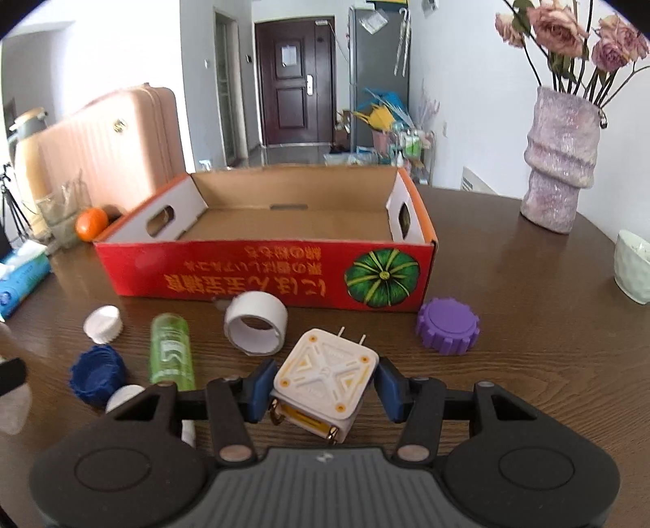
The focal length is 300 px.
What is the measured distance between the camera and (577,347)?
0.214 metres

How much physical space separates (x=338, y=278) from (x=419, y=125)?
2.336 metres

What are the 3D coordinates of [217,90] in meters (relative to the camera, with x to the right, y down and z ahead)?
(-1.205, -2.255, 2.638)

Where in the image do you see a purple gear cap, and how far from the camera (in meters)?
(447,327), 0.222 meters

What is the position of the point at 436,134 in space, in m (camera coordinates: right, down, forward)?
(0.711, -1.028, 1.667)

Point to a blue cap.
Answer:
(98, 372)

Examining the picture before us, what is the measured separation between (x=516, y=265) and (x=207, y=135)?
125.42 inches

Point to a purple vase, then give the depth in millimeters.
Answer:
(559, 163), 331 millimeters

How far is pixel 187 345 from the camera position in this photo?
0.208m

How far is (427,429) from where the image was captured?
65 millimetres

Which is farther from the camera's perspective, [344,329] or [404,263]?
[344,329]

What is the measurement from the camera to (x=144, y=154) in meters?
0.391

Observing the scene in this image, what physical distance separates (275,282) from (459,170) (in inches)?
57.82

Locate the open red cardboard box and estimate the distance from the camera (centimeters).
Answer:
(264, 276), 24.7 centimeters

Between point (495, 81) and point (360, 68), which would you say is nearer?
point (495, 81)

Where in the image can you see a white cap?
[104, 323]

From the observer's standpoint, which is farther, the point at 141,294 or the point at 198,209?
the point at 198,209

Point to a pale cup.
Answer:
(634, 266)

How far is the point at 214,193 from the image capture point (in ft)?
1.431

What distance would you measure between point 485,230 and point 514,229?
64 mm

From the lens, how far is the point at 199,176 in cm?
41.8

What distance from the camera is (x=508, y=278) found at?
301 mm

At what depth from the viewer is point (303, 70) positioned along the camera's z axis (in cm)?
354.4
